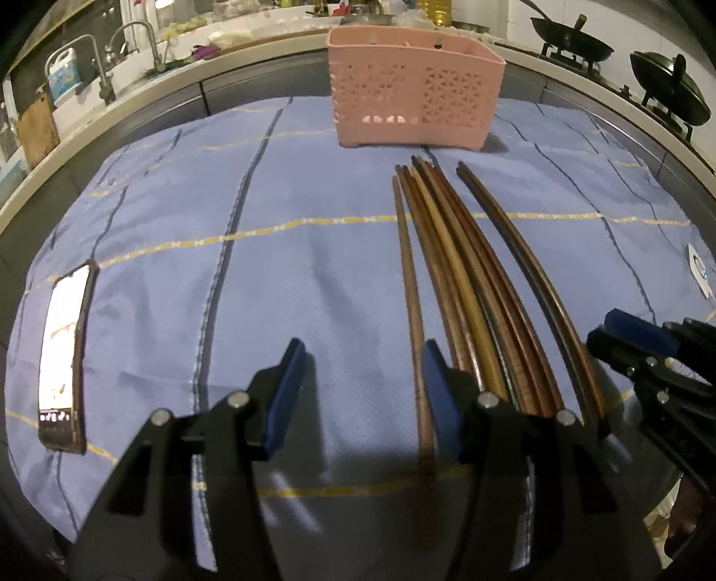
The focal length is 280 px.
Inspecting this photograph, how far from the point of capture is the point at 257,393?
0.258 ft

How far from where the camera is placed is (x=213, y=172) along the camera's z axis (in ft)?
0.73

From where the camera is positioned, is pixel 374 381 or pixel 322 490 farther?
pixel 374 381

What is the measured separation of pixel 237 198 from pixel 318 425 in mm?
175

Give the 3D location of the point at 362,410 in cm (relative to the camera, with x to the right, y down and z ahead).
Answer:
(0.0, 5.7, 11.5)

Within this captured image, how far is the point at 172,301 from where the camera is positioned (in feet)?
0.47

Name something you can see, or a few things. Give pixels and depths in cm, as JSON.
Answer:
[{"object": "blue checked cloth", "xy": [313, 250], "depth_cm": 16.6}]

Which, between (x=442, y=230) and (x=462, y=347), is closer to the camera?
(x=462, y=347)

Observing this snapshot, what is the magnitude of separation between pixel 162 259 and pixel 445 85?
0.27 meters

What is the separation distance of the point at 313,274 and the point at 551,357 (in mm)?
147

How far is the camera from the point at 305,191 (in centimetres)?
20.0

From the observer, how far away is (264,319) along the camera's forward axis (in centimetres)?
13.8

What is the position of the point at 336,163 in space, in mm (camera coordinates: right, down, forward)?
(-23, -103, 224)

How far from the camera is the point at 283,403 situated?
3.20 inches

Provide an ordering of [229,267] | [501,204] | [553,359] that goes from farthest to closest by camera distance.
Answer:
[501,204] > [229,267] > [553,359]

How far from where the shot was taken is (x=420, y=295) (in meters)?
0.15

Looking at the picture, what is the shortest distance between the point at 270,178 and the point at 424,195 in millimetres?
126

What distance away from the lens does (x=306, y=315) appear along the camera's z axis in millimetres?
141
